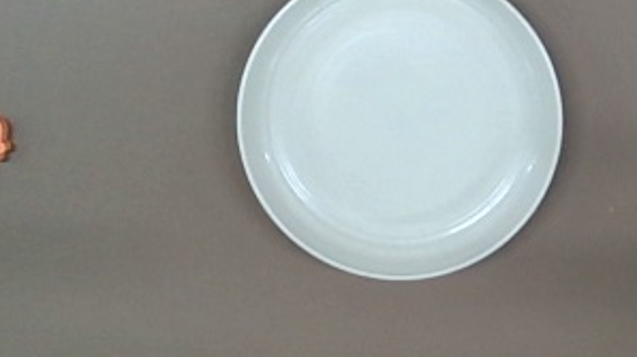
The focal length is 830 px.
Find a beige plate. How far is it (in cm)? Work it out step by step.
Pixel: (402, 118)
Edge pixels: (236, 119), (563, 119)
Size in the image = 563 - 236 = 327 px
Actual size ≈ 20.0 cm
Distance = focal length * actual size / size in the image = 830 * 20.0 / 327 = 50.8 cm
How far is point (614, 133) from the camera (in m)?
0.531
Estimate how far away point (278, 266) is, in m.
0.548
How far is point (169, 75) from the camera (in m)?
0.523
